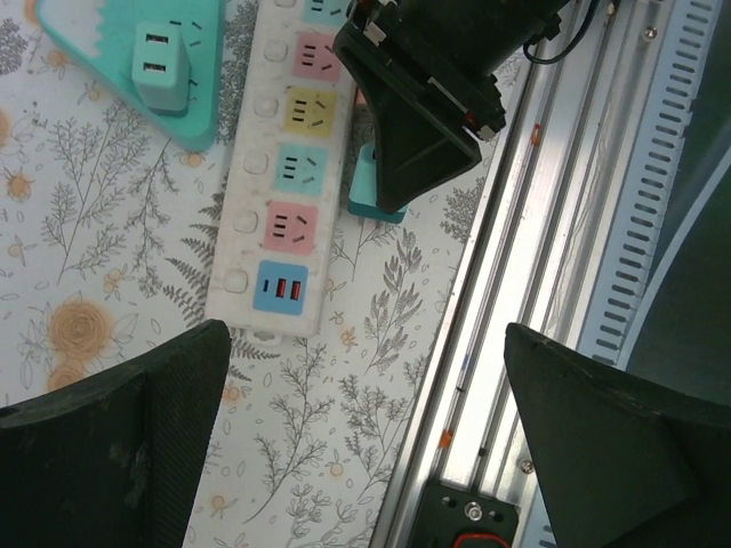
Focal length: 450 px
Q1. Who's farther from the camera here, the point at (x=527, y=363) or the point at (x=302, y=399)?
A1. The point at (x=302, y=399) lies farther out.

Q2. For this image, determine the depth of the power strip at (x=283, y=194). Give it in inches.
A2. I'd estimate 12.2 inches.

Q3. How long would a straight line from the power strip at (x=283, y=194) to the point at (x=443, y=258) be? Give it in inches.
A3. Around 5.0 inches, point to point.

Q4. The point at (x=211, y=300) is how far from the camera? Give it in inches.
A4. I'd say 12.0 inches.

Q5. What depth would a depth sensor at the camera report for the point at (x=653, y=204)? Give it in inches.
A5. The camera is 13.7 inches from the point at (x=653, y=204).

